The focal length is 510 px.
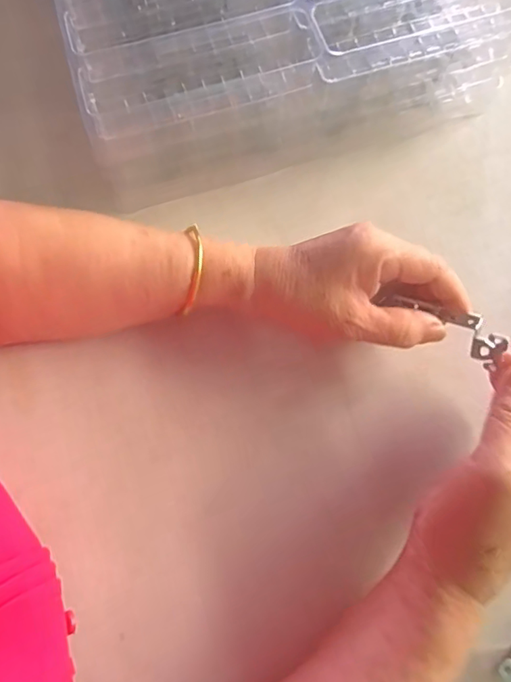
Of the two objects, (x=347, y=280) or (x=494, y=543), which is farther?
(x=347, y=280)

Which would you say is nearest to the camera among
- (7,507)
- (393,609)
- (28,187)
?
(7,507)

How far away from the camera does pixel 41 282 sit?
13.11 inches

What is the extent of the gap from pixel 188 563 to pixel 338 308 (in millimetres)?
201

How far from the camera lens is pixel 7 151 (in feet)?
1.384

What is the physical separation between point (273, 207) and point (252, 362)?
0.132m

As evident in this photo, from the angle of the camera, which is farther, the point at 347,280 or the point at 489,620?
the point at 489,620

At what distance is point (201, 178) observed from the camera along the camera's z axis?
1.361ft

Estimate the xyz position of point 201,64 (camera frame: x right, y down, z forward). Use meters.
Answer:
(-0.041, -0.211, 0.353)

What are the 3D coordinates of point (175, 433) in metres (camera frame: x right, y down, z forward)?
(-0.061, 0.062, 0.385)

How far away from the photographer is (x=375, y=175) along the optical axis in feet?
1.386

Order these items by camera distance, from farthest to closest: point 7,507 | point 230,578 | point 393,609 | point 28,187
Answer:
point 28,187
point 230,578
point 393,609
point 7,507

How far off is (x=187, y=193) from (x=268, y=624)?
0.319 meters

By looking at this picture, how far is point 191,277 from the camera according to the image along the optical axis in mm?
344

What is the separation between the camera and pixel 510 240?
16.41 inches

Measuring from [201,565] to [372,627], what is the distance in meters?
0.116

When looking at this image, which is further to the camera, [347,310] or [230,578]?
[230,578]

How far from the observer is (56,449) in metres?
0.375

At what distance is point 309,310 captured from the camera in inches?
13.06

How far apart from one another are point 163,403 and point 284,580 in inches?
5.61

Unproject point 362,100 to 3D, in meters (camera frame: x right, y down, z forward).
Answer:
(0.089, -0.207, 0.409)

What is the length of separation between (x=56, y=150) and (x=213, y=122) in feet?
0.538

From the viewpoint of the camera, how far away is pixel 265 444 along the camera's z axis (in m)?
0.385
